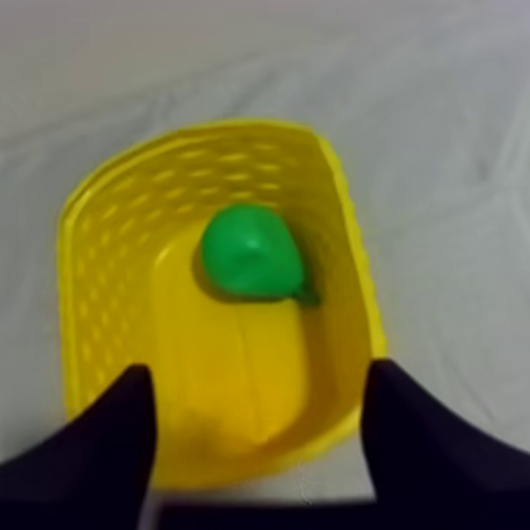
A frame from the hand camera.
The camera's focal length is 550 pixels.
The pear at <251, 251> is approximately 7.5 centimeters in width.
